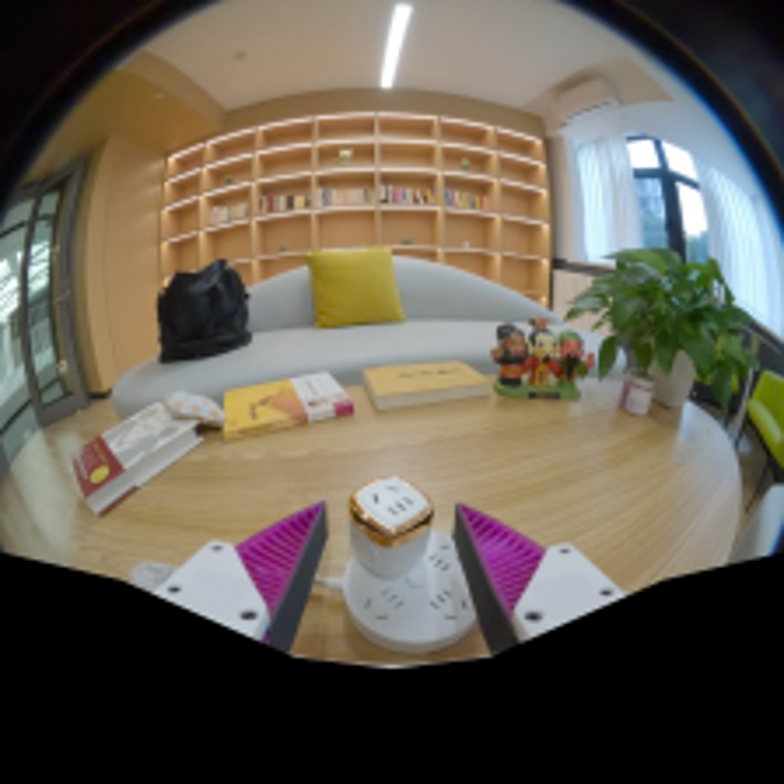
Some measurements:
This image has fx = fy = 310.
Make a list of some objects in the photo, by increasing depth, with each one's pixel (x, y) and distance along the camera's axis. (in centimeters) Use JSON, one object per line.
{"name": "yellow book", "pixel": [285, 404], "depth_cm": 45.9}
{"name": "colorful cartoon figurine", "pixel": [575, 362], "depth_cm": 48.8}
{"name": "colorful cartoon figurine", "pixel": [509, 351], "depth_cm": 49.4}
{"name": "yellow book", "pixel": [390, 386], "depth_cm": 50.3}
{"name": "colorful cartoon figurine", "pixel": [544, 362], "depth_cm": 50.5}
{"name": "black backpack", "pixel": [204, 313], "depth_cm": 86.3}
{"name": "yellow pillow", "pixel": [358, 285], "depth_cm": 127.0}
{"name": "gray sofa", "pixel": [449, 313], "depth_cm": 142.9}
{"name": "wooden bookshelf", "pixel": [467, 194], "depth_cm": 247.4}

